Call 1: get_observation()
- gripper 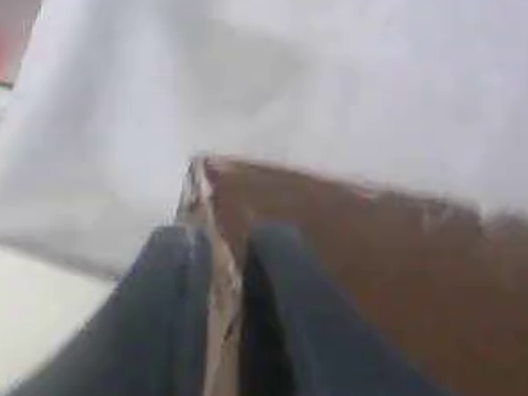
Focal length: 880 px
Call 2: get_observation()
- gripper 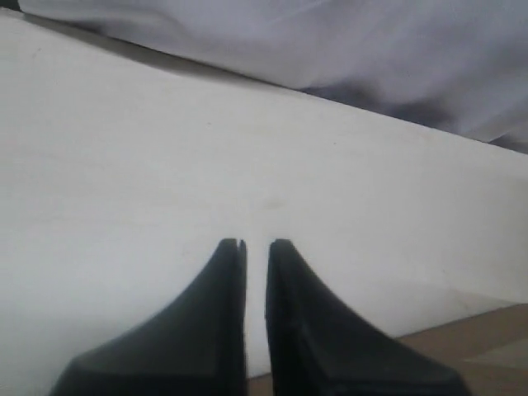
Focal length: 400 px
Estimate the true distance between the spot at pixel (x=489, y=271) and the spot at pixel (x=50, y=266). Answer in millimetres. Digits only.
382
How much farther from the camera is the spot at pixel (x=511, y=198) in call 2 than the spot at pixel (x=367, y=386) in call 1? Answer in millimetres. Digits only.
360
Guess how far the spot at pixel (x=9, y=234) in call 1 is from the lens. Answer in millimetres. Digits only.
728
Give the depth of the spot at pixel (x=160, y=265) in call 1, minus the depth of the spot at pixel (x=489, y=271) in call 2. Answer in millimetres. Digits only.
-295
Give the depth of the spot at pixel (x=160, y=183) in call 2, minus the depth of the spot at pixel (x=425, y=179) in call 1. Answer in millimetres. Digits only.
-355
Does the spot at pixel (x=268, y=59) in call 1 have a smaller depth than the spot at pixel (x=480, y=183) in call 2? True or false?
false
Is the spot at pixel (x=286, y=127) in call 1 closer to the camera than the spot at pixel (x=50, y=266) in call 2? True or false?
false
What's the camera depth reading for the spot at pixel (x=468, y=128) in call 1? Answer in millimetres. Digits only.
671
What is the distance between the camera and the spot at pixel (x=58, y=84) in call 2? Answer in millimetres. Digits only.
334
